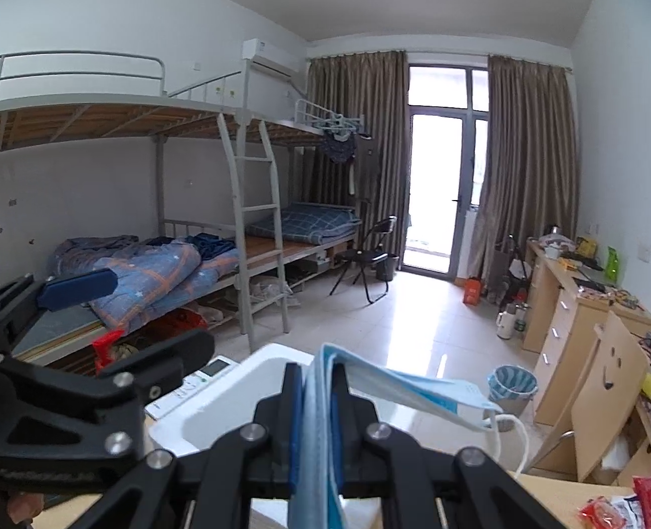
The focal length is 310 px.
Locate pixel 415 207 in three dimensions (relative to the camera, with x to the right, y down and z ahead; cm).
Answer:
(107.7, -69.8, 355.7)

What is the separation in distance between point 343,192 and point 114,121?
2.77m

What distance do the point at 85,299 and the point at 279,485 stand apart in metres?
0.17

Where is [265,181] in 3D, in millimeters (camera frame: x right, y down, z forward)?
(-691, -973, 3456)

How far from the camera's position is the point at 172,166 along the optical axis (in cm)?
236.8

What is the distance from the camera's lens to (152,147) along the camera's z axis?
2.12m

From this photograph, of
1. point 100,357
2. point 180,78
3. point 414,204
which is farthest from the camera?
point 414,204

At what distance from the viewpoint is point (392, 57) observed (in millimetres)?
3068

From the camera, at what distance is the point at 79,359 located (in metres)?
1.25

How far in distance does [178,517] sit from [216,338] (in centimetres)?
209.6

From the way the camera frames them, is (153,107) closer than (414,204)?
Yes

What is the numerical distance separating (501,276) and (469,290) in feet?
1.24

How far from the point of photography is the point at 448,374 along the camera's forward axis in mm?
1736

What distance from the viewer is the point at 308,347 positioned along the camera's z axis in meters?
1.97

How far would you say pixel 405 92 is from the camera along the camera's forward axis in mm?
3136

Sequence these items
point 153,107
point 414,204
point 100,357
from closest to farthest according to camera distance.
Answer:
point 100,357 < point 153,107 < point 414,204

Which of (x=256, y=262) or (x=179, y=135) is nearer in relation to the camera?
(x=256, y=262)

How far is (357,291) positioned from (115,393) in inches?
116.22

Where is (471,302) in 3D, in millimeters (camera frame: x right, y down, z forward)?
(1463, 348, 2808)

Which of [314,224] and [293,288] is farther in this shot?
[314,224]

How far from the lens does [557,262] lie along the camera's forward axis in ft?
5.72

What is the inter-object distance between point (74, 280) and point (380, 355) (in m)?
1.96

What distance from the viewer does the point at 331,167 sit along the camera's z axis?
3.76 m
